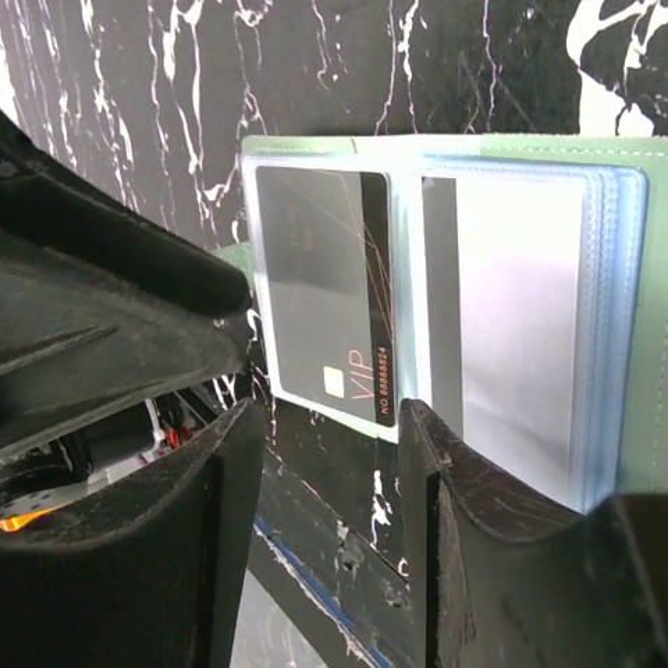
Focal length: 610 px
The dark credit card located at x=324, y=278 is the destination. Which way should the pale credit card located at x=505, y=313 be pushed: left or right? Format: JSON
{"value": "left"}
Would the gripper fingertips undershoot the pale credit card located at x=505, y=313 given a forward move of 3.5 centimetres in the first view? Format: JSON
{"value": false}
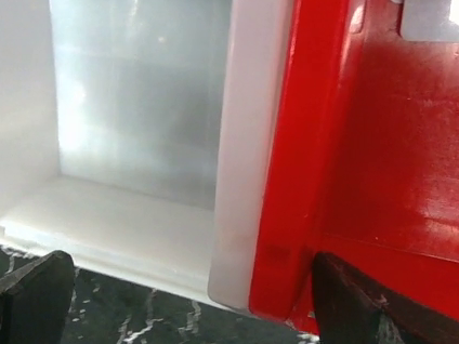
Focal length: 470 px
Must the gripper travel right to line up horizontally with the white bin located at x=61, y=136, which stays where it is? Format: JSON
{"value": false}
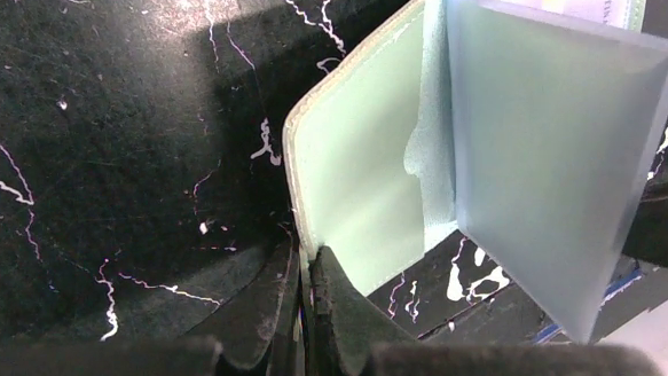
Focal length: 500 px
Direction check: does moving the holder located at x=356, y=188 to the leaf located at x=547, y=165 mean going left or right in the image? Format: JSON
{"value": "right"}
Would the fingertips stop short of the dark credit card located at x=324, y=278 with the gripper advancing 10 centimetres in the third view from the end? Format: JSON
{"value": false}
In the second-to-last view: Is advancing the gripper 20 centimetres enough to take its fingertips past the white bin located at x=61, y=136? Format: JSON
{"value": true}
